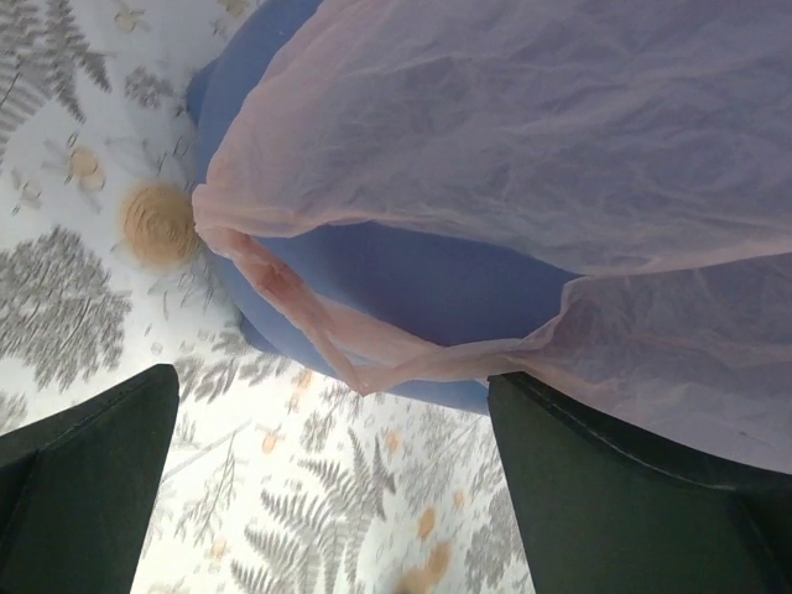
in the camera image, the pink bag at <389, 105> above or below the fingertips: above
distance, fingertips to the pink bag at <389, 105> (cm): 7.1
